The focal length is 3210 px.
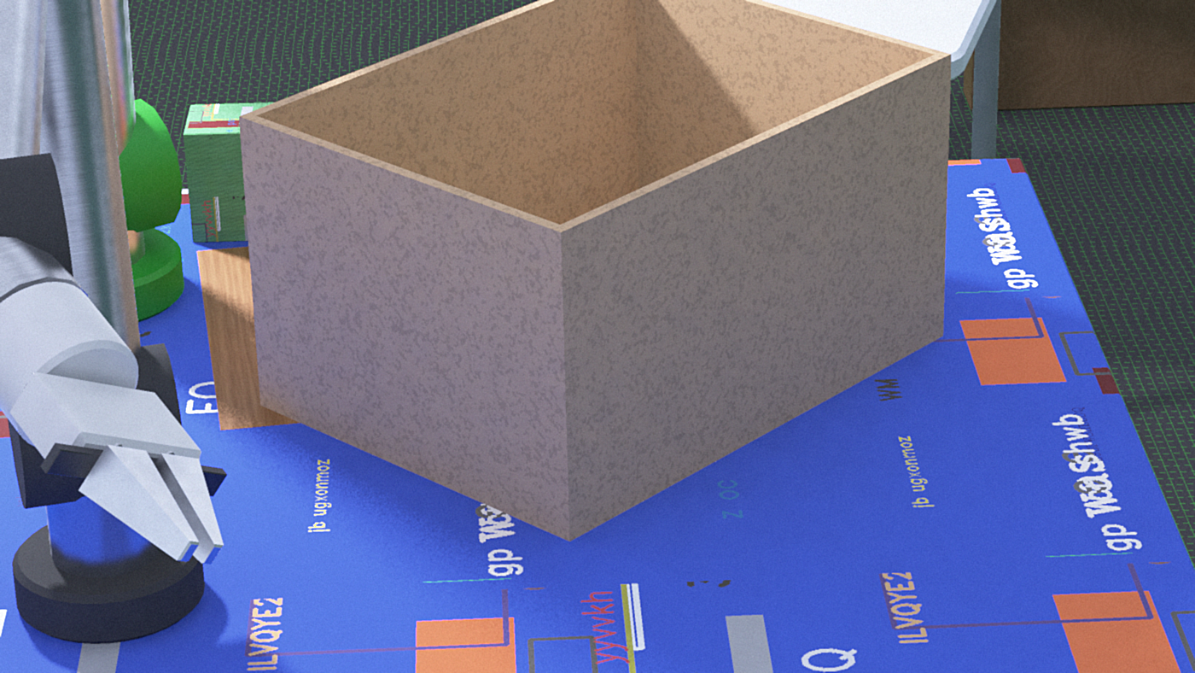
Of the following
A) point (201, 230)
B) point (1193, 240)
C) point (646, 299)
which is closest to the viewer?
point (646, 299)

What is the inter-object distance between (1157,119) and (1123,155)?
0.137 meters

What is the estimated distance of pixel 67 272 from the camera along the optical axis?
1.611m

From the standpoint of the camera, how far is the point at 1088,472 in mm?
2156

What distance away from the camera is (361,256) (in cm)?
213.5

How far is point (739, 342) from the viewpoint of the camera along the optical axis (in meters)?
2.163

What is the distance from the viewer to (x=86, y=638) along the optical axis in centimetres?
197.9

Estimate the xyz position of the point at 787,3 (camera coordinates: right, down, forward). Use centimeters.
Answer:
(20.3, -35.5, 342.1)

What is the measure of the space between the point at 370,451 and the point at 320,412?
5.1 cm

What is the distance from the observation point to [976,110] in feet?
12.116

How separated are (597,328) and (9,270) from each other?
1.780 feet

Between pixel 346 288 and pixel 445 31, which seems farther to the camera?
pixel 445 31

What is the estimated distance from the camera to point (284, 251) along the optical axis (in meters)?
2.191

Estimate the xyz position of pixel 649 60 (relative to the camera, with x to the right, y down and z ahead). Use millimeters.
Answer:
(39, -211, 2450)

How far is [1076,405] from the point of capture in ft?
7.366

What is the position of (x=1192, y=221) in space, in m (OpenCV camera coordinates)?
(0.744, -0.144, 4.014)

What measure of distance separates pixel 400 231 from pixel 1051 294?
22.23 inches

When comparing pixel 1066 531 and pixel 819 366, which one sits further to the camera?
pixel 819 366

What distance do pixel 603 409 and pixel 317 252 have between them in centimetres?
23.8

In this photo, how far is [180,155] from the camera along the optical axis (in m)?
4.277

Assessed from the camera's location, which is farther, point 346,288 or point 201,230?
point 201,230

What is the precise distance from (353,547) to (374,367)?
5.54 inches

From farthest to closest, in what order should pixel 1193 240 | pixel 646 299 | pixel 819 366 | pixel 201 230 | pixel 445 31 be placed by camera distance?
pixel 445 31 > pixel 1193 240 > pixel 201 230 > pixel 819 366 > pixel 646 299
